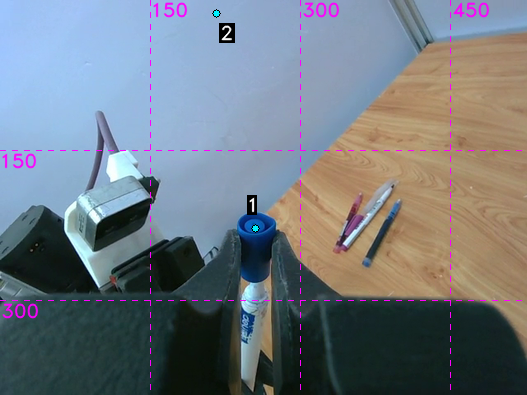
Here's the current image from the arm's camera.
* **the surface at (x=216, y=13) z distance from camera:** 25.2 in
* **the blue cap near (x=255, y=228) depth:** 5.3 in
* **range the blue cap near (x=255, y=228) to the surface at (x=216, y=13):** 25.1 in
